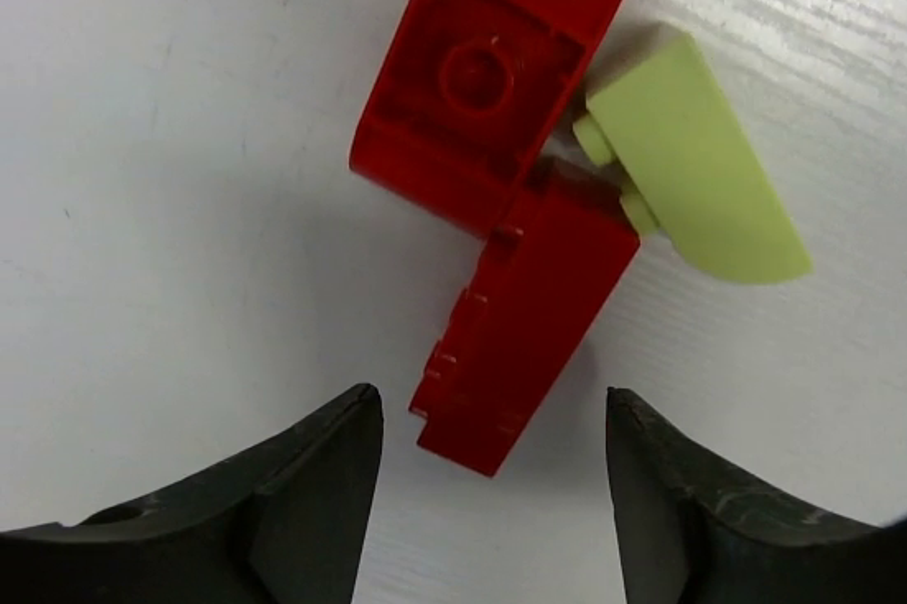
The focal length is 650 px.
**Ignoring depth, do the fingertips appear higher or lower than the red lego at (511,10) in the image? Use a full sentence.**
In the image, the fingertips appear lower than the red lego at (511,10).

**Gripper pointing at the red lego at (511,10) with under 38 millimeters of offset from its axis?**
no

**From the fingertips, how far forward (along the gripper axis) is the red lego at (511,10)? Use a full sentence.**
Projected onto the approach axis, the distance from the fingertips to the red lego at (511,10) comes to 28 millimeters.

